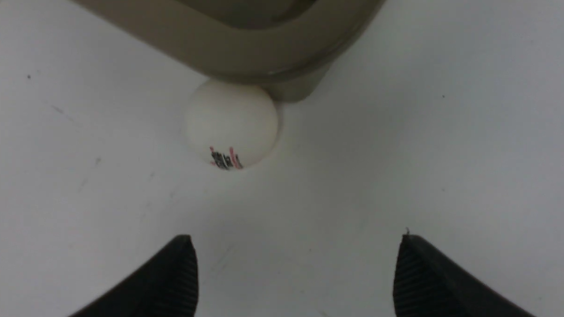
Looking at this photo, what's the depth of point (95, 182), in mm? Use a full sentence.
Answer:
Looking through the camera, point (95, 182) is about 209 millimetres away.
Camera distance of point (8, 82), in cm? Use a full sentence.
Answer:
From the lens, point (8, 82) is about 24.0 centimetres away.
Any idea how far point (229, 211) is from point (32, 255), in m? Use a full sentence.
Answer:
A string stretched from point (229, 211) to point (32, 255) would measure 0.097 metres.
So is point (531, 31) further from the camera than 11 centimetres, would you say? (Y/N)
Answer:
Y
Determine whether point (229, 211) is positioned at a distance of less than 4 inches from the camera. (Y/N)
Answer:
N
